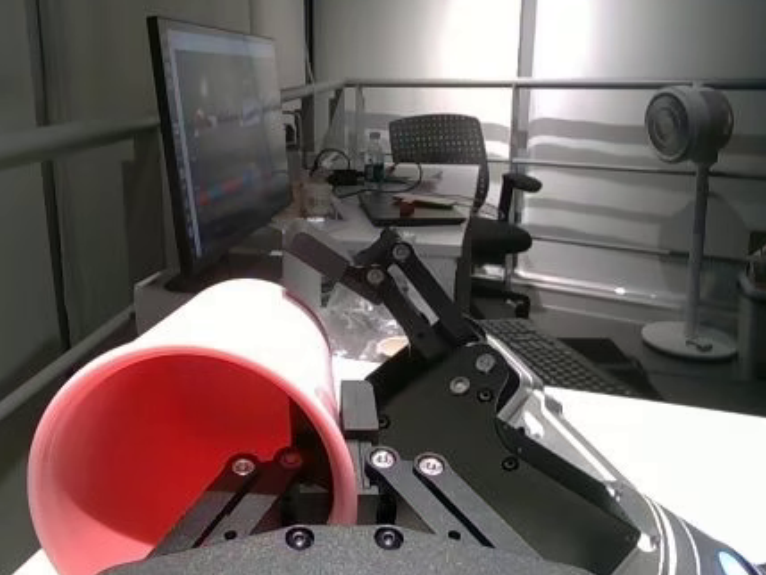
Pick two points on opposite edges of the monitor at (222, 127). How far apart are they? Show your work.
True size ≈ 36.9 cm
Edge pixels: (209, 27), (237, 241)
Size in pixels = √((237 - 209)² + (241 - 27)²) = 216 px
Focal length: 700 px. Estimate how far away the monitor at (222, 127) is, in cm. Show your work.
Depth = focal length · true size / size in pixels = 700 · 36.9 / 216 = 119.6 cm
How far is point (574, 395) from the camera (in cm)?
69.3
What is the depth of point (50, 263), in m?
1.307
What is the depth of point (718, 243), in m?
2.828
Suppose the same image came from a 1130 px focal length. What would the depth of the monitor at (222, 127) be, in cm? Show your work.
Depth = focal length · true size / size in pixels = 1130 · 36.9 / 216 = 193.0 cm
